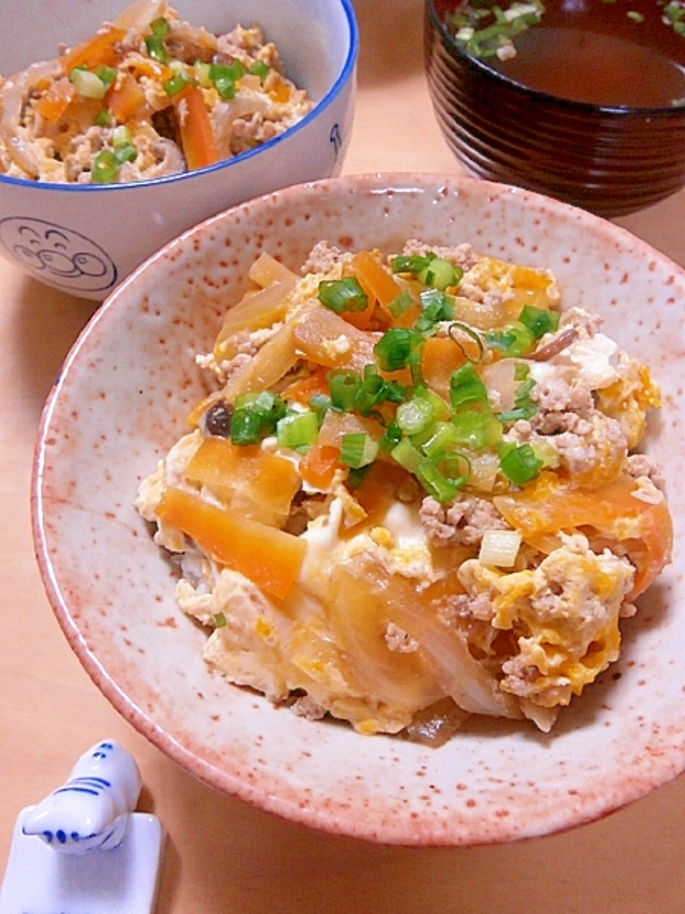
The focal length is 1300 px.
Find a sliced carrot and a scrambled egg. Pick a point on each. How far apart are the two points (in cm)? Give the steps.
Sliced carrot: pixel (598, 517), depth ~ 31.4 cm
Scrambled egg: pixel (414, 492), depth ~ 32.6 cm
Offset in the image plane ~ 4.4 cm
Depth offset = 32.6 - 31.4 = 1.2 cm
Distance = sqrt(offset in the image plane**2 + depth offset**2) = sqrt(4.4**2 + 1.2**2) = 4.6 cm
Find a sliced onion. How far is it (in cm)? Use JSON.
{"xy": [457, 664], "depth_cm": 30.9}
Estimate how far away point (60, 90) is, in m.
0.413
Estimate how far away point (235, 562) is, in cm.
31.9
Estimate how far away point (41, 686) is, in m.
0.361
